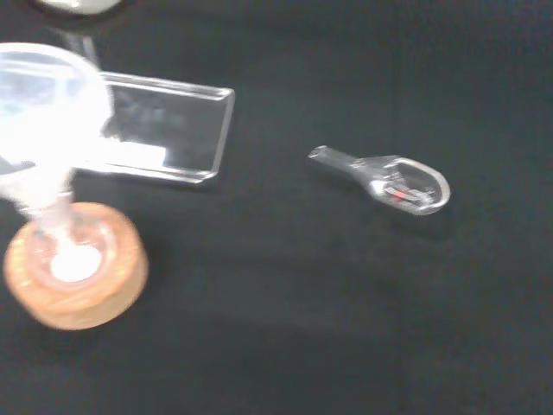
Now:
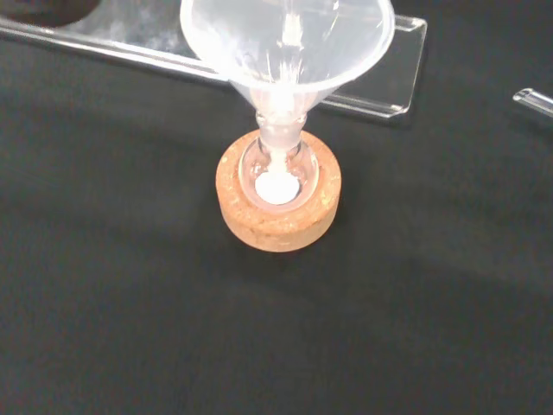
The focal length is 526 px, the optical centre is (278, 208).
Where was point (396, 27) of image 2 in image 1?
[206, 97]
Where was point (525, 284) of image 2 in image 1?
[322, 328]
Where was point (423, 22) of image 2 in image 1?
[232, 91]
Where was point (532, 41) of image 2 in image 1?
[330, 102]
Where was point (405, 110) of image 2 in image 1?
[213, 174]
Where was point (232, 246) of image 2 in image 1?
[32, 330]
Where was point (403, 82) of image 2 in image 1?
[212, 148]
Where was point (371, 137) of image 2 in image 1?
[181, 203]
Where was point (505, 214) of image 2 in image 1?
[304, 263]
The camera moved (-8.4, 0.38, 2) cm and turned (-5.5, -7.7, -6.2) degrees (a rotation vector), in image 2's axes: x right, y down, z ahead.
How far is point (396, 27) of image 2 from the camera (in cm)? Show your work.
In image 1: (206, 97)
Lens distortion: small
Corrected for the turn = (206, 97) rotated by (5.5, 7.7, 6.2) degrees = (291, 41)
Parallax in x = 291 − 396 = -105 px
Pixels from centre = 291 − 278 = 13 px
Depth = (focal length × move right − pixels from centre × move ahead) ÷ parallax = (526 × (-8.4) − 13 × 2) ÷ (-105) = (-4418.4 − 26) ÷ (-105) = -4444.4 ÷ (-105) = 42.3 cm
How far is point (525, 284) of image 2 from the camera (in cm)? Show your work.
In image 1: (322, 328)
Lens distortion: small
Corrected for the turn = (322, 328) rotated by (5.5, 7.7, 6.2) degrees = (382, 285)
Parallax in x = 382 − 525 = -143 px
Pixels from centre = 382 − 278 = 104 px
Depth = (focal length × move right − pixels from centre × move ahead) ÷ parallax = (526 × (-8.4) − 104 × 2) ÷ (-143) = (-4418.4 − 208) ÷ (-143) = -4626.4 ÷ (-143) = 32.4 cm
